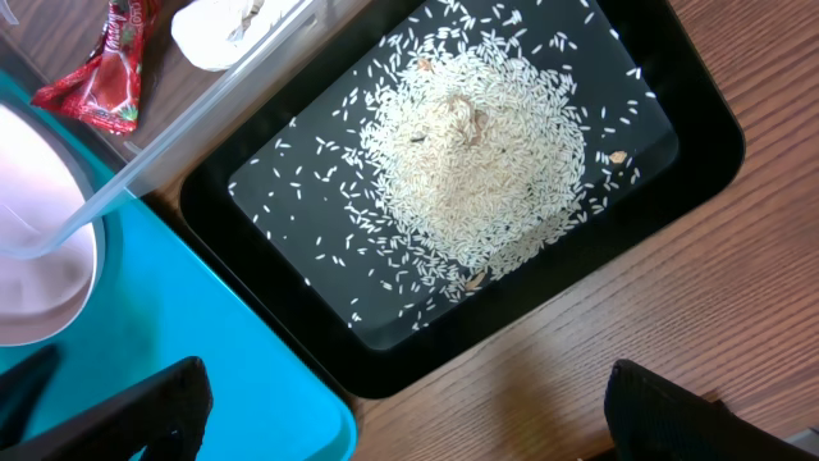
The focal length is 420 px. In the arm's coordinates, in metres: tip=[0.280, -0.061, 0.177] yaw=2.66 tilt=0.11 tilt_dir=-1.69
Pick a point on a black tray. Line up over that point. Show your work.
Black tray: pixel (374, 359)
Spot straight below the gripper: (418, 192)
Offset right in the image ≈ -0.031 m
Offset up in the image ≈ -0.126 m
Image right, in the arm's axes = (cos(yaw), sin(yaw)) = (cos(2.66), sin(2.66)) = (-0.886, 0.463)
Image up, in the arm's axes = (-sin(yaw), cos(yaw)) = (-0.463, -0.886)
Move = offset right × image right + offset up × image up = -0.031 × (-0.886, 0.463) + (-0.126) × (-0.463, -0.886) = (0.086, 0.097) m
Target = tip + move = (0.280, -0.061) + (0.086, 0.097) = (0.366, 0.036) m
Length of the move = √(0.086² + 0.097²) = 0.130 m
Lined up to begin with (within 0.02 m)? 0.130 ≥ 0.02, so no
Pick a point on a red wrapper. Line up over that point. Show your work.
Red wrapper: pixel (95, 95)
Spot straight below the gripper: (418, 192)
Offset right in the image ≈ -0.197 m
Offset up in the image ≈ 0.060 m
Image right, in the arm's axes = (cos(yaw), sin(yaw)) = (cos(2.66), sin(2.66)) = (-0.886, 0.463)
Image up, in the arm's axes = (-sin(yaw), cos(yaw)) = (-0.463, -0.886)
Move = offset right × image right + offset up × image up = -0.197 × (-0.886, 0.463) + 0.060 × (-0.463, -0.886) = (0.147, -0.144) m
Target = tip + move = (0.280, -0.061) + (0.147, -0.144) = (0.427, -0.205) m
Length of the move = √(0.147² + (-0.144)²) = 0.206 m
Lined up to begin with (within 0.02 m)? 0.206 ≥ 0.02, so no
